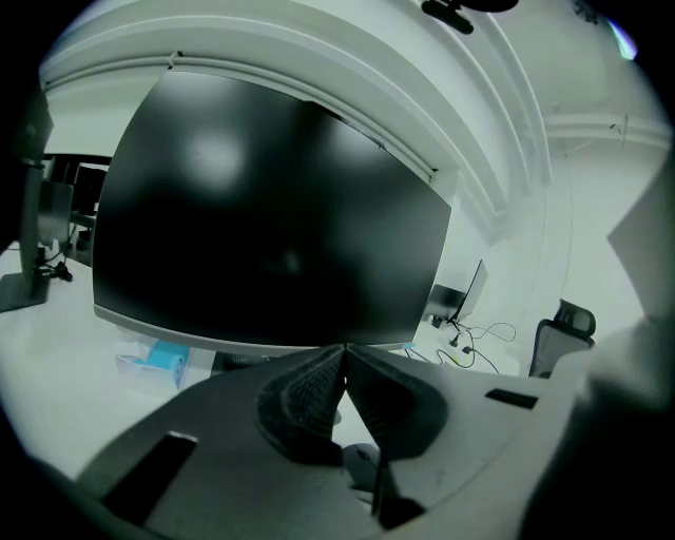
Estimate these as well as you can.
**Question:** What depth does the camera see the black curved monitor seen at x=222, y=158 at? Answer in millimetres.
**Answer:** Estimated at 117 mm.

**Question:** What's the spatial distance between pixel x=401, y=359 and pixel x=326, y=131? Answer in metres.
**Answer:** The distance is about 0.233 m.

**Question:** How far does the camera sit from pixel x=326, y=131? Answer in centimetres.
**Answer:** The camera is 15.4 cm from pixel x=326, y=131.

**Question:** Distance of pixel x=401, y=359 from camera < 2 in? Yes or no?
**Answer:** No.

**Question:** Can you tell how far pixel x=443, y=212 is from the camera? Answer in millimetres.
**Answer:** 277 mm or so.

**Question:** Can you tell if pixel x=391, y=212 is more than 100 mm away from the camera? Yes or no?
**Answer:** Yes.

